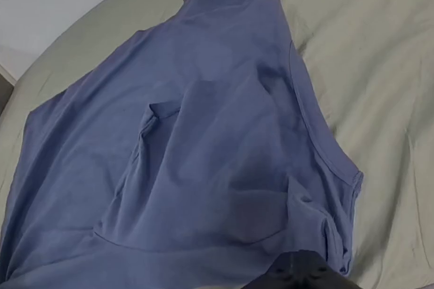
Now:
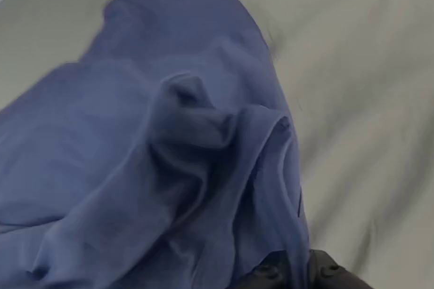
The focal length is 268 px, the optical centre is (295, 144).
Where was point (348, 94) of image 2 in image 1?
[372, 58]
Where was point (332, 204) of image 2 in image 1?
[372, 129]
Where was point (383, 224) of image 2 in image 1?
[414, 138]
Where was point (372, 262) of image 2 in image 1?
[411, 167]
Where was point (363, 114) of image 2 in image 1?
[385, 69]
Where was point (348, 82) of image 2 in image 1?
[370, 50]
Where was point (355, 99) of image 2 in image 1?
[377, 60]
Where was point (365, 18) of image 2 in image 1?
[376, 8]
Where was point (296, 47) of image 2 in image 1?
[326, 34]
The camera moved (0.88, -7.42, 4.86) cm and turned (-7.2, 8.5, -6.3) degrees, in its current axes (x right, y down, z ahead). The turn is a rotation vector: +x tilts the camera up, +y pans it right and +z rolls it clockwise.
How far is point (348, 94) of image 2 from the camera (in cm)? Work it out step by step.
Same point in image 1: (372, 58)
Lens distortion: too large to triangulate
Estimated depth ≈ 20.8 cm
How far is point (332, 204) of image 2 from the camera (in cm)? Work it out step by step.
Same point in image 1: (372, 129)
Lens distortion: small
With the camera's turn undone = (372, 129) rotated by (7.2, -8.5, 6.3) degrees = (334, 102)
Parallax in y = 102 - 204 = -102 px
Pixels from centre = 102 - 144 = -42 px
Depth = (focal length × move down - pixels from centre × move ahead) / parallax = (268 × (-7.42) - (-42) × 4.86) / (-102) = (-1988.56 - (-204.12)) / (-102) = -1784.44 / (-102) = 17.5 cm
